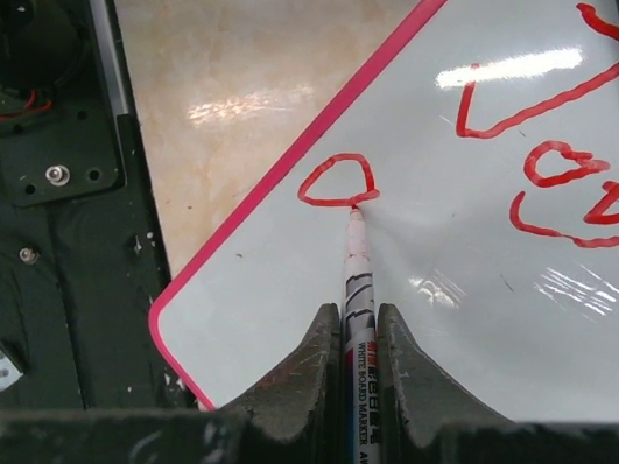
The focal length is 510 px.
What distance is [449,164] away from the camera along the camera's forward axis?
16.5 centimetres

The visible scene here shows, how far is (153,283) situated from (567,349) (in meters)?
0.26

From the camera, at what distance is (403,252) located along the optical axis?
186 mm

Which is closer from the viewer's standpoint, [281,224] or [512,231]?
[512,231]

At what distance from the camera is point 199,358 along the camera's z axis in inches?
10.96

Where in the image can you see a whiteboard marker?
(356,253)

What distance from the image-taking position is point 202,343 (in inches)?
10.76

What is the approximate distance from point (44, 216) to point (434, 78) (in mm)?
283

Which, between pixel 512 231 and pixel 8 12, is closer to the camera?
pixel 512 231

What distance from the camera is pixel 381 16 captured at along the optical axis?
35.1 cm

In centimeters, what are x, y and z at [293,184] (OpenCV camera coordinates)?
(-0.6, -1.9, 20.4)

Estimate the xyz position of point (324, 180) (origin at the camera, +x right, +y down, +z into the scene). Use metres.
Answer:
(0.006, -0.020, 0.195)

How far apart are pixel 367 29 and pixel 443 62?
214 millimetres

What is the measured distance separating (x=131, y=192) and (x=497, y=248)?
257 millimetres

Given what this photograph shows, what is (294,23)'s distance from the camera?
354 mm

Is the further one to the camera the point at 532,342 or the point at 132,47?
the point at 132,47

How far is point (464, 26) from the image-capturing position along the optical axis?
0.484ft

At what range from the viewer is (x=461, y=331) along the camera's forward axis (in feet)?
0.60
